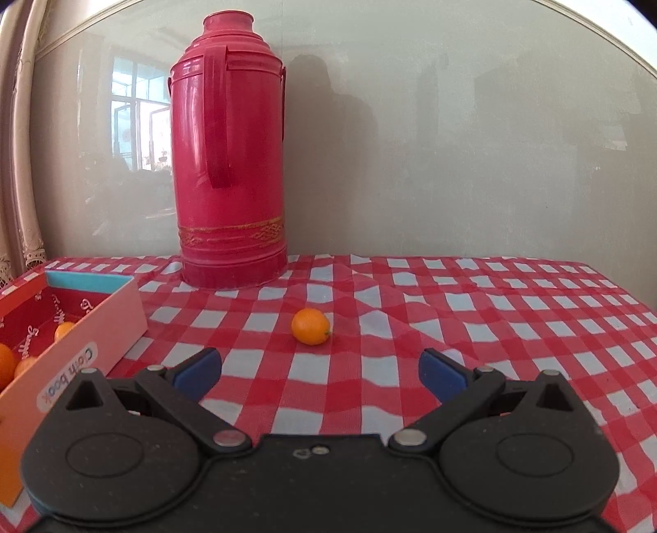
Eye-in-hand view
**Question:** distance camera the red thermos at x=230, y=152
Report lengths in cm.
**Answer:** 30cm

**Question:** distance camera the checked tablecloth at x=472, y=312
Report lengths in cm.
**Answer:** 30cm

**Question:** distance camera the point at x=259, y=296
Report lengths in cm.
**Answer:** 34cm

